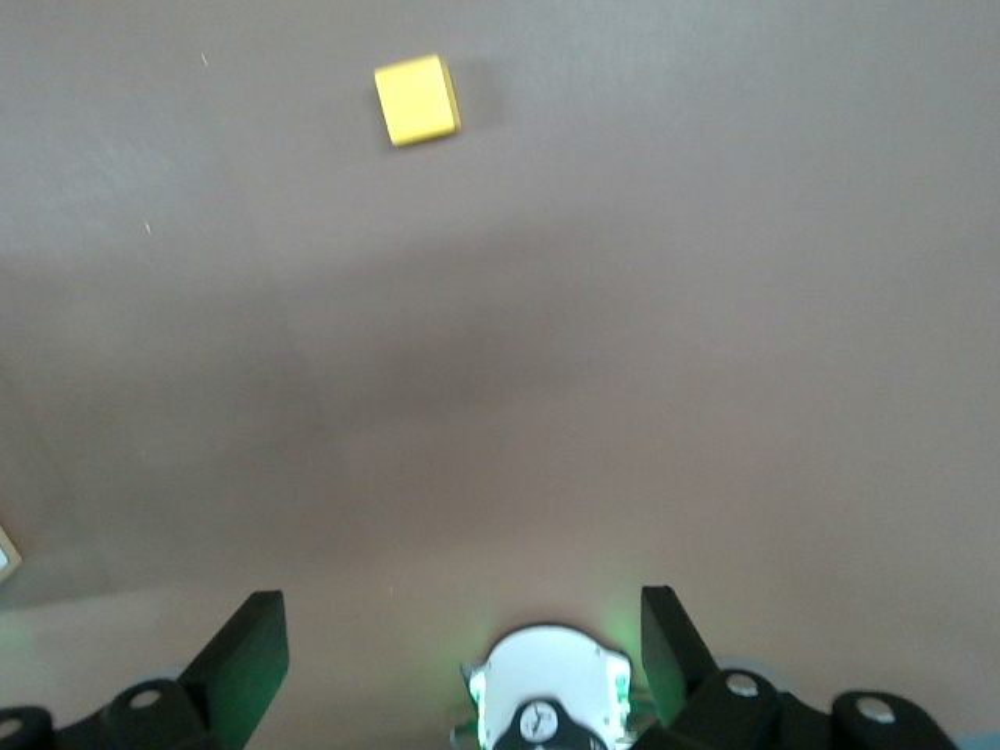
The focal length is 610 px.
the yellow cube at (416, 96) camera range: 44.6 cm
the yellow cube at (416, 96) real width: 5.4 cm
